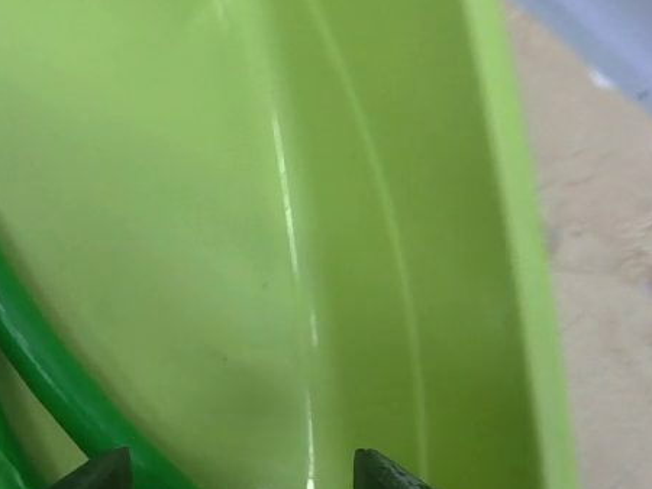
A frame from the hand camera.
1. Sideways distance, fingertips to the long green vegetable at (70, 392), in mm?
left by 46 mm
